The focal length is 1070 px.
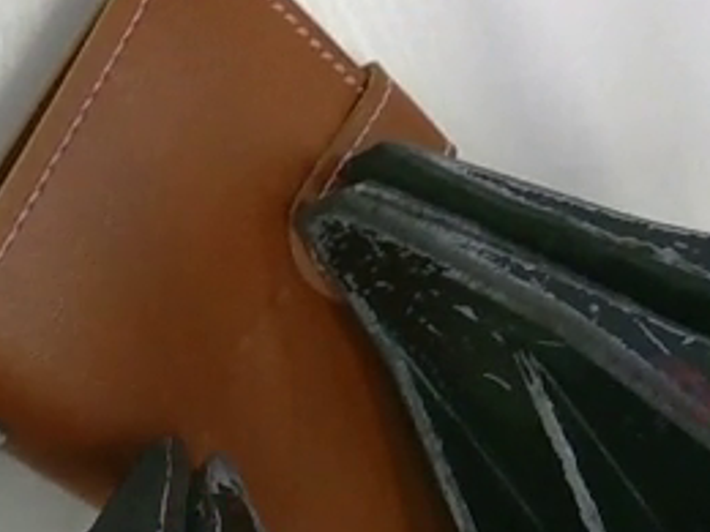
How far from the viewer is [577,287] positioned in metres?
0.153

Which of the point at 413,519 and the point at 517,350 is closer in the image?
the point at 517,350

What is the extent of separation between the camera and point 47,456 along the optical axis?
0.143m

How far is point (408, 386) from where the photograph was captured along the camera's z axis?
17.3 centimetres

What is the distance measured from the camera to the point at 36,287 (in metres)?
0.141

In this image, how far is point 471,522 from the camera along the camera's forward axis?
0.573ft

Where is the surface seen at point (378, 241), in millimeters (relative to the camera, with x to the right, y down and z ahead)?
(3, -3, 161)

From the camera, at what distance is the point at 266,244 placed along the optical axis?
168 mm

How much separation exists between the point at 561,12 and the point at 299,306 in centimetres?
9.7

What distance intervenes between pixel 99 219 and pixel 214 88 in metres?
0.028

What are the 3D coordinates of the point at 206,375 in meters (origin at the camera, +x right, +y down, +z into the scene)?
(-0.023, 0.016, 0.159)

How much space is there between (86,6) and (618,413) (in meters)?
0.096

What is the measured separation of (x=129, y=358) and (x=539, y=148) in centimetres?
10.8

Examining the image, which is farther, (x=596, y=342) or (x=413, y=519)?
(x=413, y=519)

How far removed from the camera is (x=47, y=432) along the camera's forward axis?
0.143 metres

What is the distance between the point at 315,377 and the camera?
0.569 ft

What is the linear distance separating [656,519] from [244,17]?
0.315 ft

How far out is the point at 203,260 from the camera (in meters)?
0.160

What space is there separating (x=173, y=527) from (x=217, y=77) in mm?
77

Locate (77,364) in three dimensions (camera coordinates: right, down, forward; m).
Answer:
(-0.039, 0.014, 0.145)
